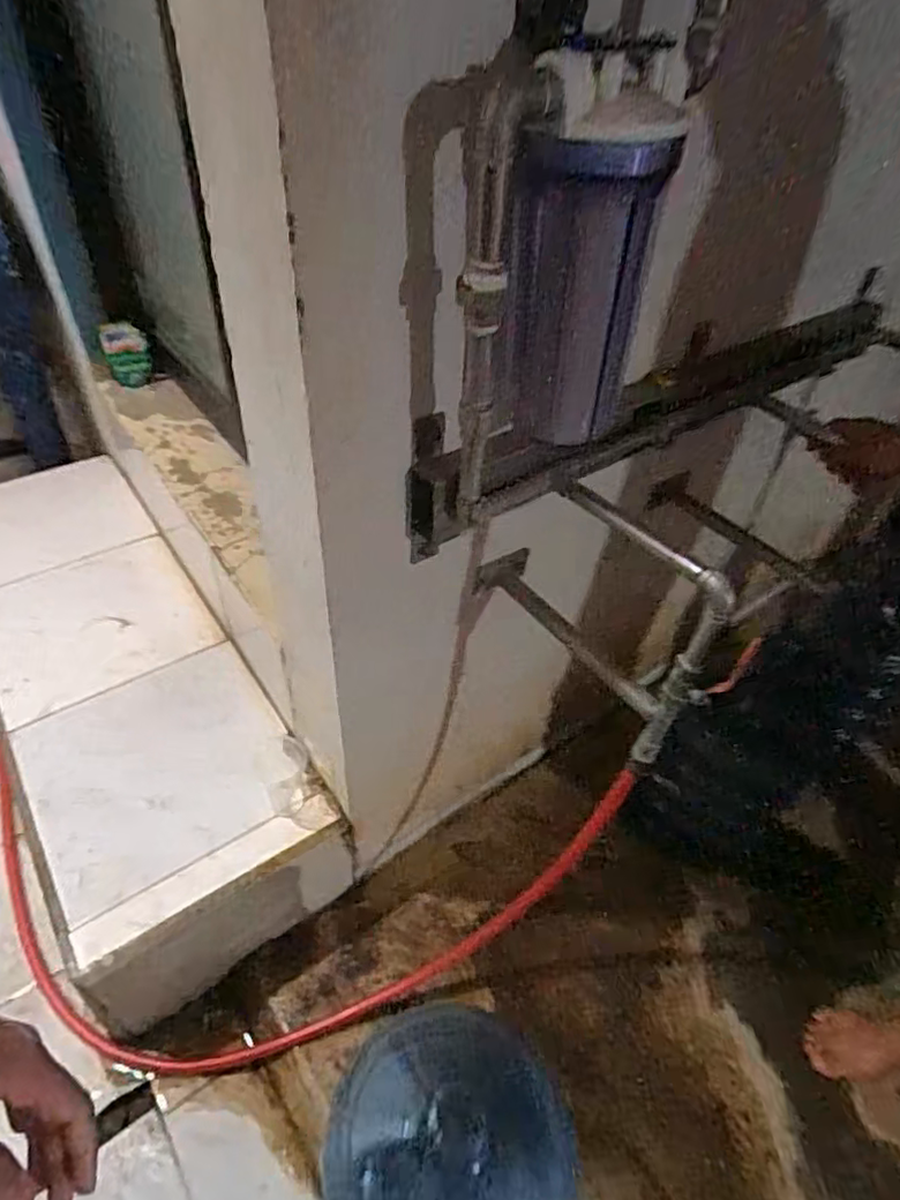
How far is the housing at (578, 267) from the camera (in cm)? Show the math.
Edges: (624, 51), (524, 439)
Real size ≈ 34.0 cm
Size in the image = √((624 - 524)² + (439 - 51)²) = 401 px
Focal length ≈ 670 px
Depth = focal length · real size / size in the image = 670 · 34.0 / 401 = 56.8 cm
